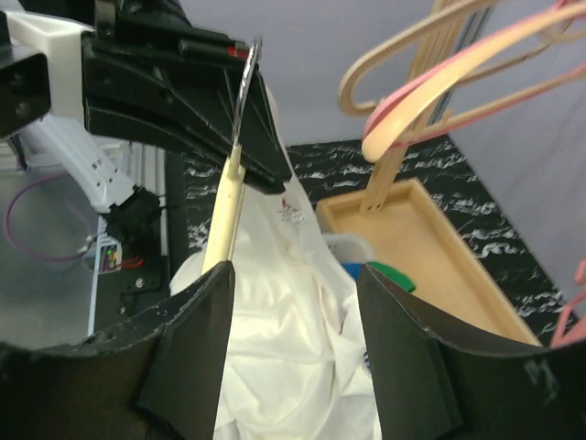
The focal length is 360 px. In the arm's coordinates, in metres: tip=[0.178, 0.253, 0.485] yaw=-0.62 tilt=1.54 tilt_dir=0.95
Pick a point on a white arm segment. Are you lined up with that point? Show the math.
White arm segment: at (51, 36)
Spot straight below the gripper: (265, 414)
Offset right in the picture ~ -0.130 m
Offset up in the picture ~ 0.115 m
Picture right, in the arm's axes = (cos(yaw), sin(yaw)) = (cos(-0.62), sin(-0.62)) = (0.814, -0.581)
Picture up, in the arm's axes = (-sin(yaw), cos(yaw)) = (0.581, 0.814)
Move = offset right * picture right + offset up * picture up = -0.130 * (0.814, -0.581) + 0.115 * (0.581, 0.814) = (-0.039, 0.169) m
Goal = tip + move = (0.178, 0.253) + (-0.039, 0.169) = (0.139, 0.422) m
Distance to move = sqrt((-0.039)**2 + 0.169**2) = 0.173 m
Lined up (within 0.02 m)? 0.173 >= 0.02, so no
